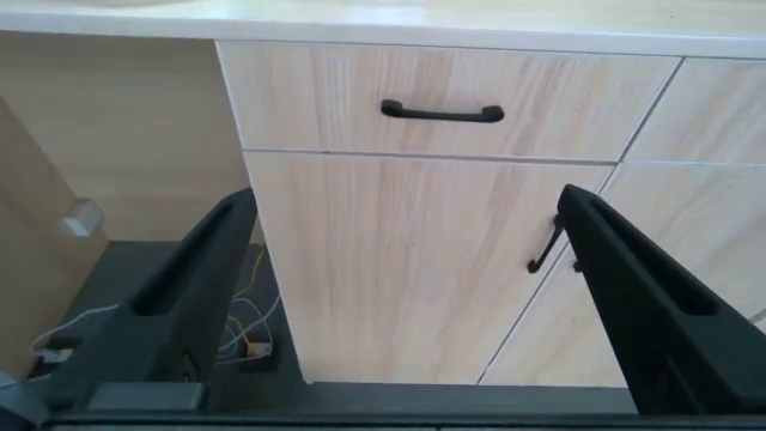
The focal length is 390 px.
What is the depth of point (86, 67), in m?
0.892
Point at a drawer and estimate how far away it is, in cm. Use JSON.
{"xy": [309, 90], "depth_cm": 34.1}
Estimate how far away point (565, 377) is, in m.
1.079
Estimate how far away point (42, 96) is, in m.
0.942
